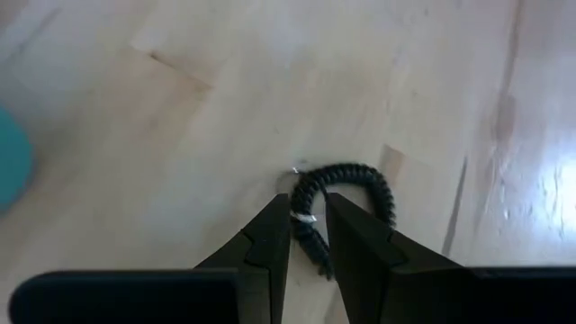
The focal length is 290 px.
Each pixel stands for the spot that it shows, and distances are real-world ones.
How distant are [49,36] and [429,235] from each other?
20.4 centimetres

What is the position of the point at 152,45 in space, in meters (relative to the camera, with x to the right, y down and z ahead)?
(-0.064, -0.055, 0.142)

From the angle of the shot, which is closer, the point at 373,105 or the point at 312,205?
the point at 312,205

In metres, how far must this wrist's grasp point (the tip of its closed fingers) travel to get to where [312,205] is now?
0.03

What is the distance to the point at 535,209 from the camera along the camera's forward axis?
16.1 cm

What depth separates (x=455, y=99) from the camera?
169 millimetres

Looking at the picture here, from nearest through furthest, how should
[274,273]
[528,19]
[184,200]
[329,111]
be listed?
[274,273]
[184,200]
[329,111]
[528,19]

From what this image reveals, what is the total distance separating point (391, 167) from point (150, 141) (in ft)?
0.38

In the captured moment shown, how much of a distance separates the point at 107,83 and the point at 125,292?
0.420ft

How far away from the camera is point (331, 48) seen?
16.1 cm

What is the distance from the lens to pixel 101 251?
0.388 ft

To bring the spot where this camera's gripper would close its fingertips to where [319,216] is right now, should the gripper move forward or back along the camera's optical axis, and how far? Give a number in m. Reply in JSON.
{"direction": "forward", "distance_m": 0.028}

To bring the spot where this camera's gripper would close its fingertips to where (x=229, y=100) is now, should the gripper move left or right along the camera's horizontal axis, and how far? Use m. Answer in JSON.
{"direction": "left", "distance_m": 0.037}

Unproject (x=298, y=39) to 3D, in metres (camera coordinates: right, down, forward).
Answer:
(0.007, -0.064, 0.158)

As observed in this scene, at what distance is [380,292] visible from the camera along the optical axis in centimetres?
6.4

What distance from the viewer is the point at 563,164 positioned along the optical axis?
0.17 m

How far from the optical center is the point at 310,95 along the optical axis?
0.497 ft

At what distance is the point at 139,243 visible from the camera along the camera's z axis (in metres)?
0.12

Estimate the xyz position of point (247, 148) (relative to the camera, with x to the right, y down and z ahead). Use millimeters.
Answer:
(-18, -4, 139)

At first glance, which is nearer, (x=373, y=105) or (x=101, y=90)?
(x=101, y=90)

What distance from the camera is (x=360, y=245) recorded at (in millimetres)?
74

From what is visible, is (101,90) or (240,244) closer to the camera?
(240,244)

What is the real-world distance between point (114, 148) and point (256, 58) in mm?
79

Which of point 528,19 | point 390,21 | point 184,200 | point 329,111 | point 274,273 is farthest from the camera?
point 528,19

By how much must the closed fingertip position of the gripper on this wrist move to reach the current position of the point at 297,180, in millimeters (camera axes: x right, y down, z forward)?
(-5, -8, 31)

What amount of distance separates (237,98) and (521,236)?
0.17m
